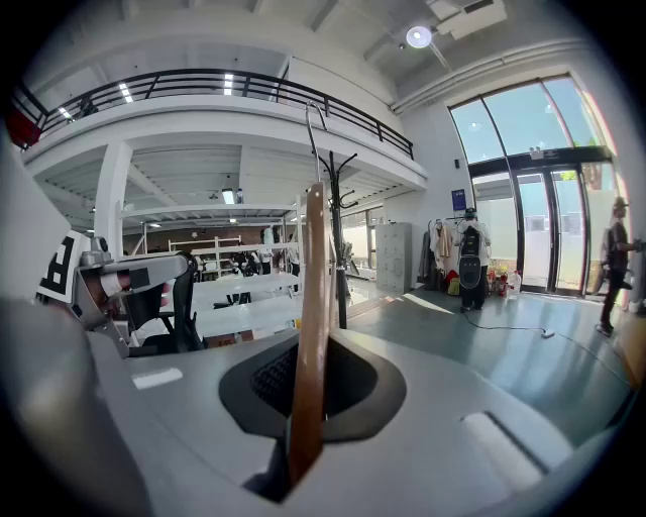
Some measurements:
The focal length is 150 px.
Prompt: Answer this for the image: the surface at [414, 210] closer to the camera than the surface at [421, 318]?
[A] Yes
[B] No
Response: B

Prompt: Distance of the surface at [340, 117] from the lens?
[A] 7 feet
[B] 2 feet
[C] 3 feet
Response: A

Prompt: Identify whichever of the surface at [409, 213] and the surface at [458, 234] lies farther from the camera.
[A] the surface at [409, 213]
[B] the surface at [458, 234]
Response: A

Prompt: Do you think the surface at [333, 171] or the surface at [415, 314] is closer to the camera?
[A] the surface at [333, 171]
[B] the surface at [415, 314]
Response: A

